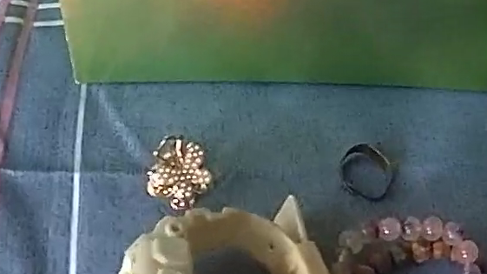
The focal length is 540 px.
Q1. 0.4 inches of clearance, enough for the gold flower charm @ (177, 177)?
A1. No

